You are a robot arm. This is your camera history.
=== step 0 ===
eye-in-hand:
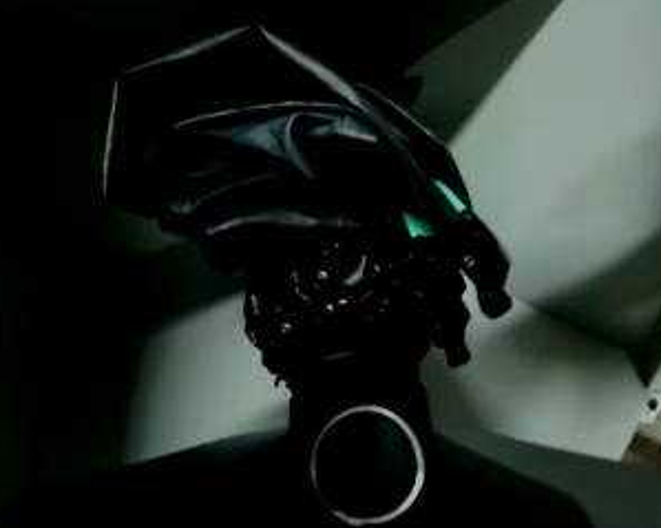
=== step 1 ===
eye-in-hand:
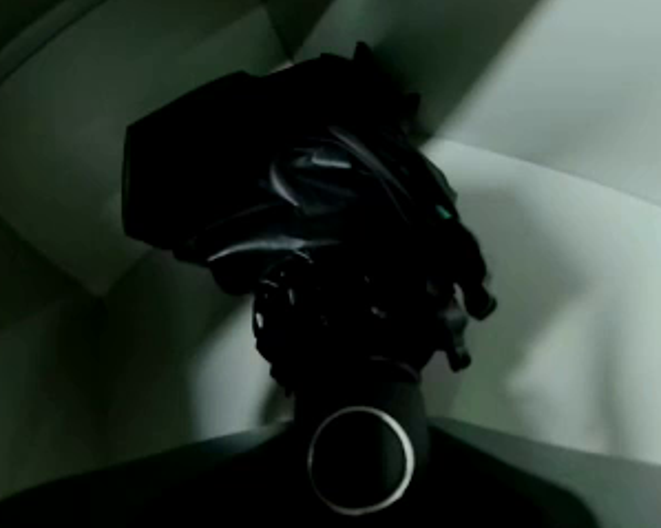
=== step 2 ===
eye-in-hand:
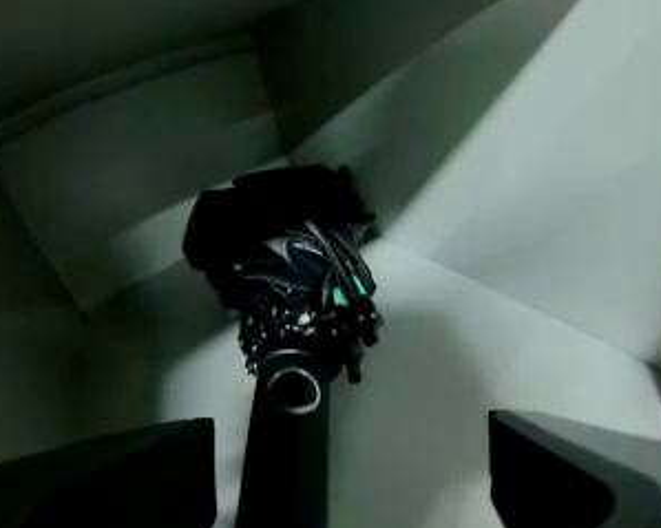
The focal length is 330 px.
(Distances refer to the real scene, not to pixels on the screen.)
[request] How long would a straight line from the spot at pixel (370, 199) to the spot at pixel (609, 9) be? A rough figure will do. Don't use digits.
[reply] Nine inches
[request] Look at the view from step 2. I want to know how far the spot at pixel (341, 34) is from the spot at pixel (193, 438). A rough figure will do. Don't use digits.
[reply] Ten inches
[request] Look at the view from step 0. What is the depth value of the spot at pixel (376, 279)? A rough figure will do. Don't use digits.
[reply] Four inches
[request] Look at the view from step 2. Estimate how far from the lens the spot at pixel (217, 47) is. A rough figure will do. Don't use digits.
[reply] Eleven inches
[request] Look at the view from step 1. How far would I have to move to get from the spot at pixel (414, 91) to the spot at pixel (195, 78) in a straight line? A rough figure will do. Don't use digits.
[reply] Seven inches
